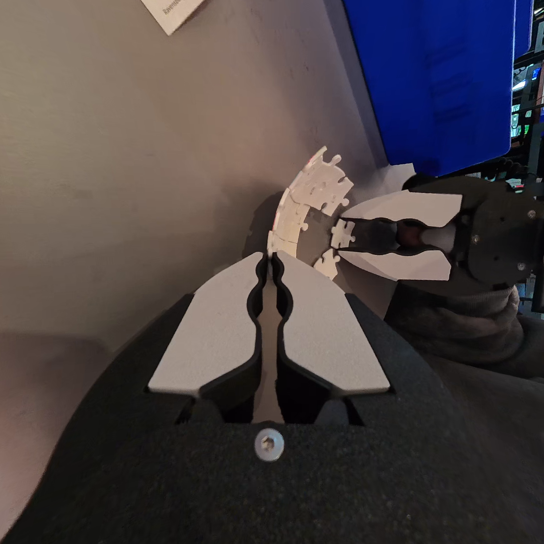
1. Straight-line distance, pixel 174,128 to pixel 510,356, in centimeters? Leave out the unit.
42.7
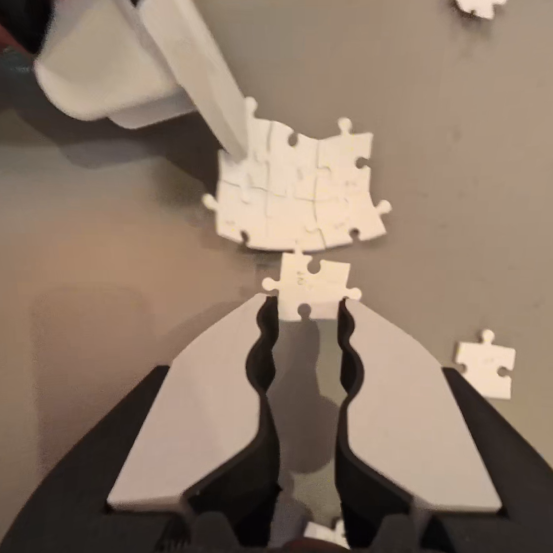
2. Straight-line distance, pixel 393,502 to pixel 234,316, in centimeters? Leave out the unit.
7.1
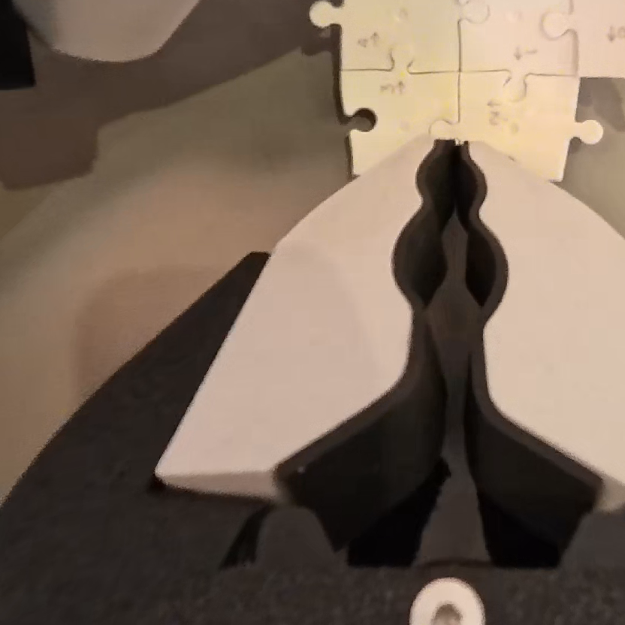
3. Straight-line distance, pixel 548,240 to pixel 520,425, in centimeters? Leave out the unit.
3.6
